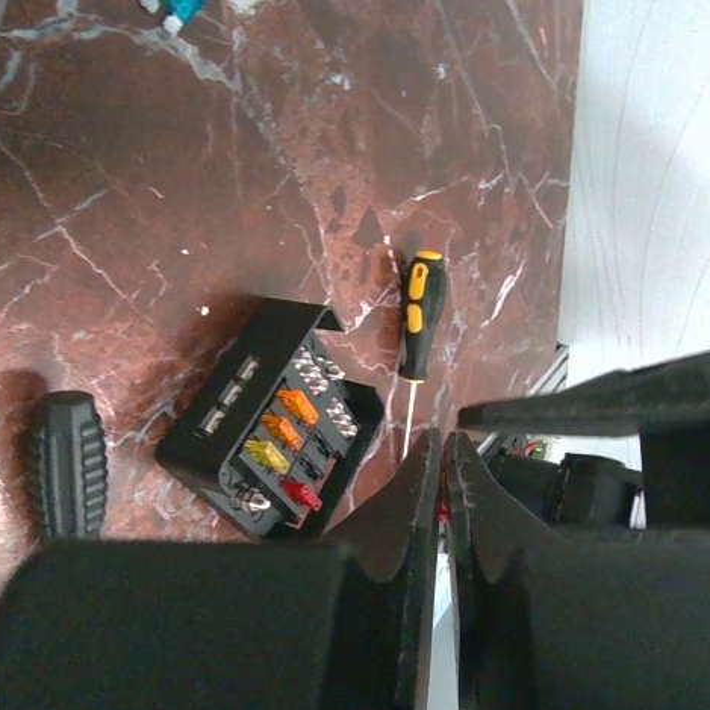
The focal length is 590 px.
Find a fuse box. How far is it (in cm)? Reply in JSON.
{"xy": [270, 442], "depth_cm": 23.1}
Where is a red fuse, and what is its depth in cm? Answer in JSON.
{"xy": [297, 491], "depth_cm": 25.7}
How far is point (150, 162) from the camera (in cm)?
20.0
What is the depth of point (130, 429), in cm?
21.1
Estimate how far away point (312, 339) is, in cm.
27.9
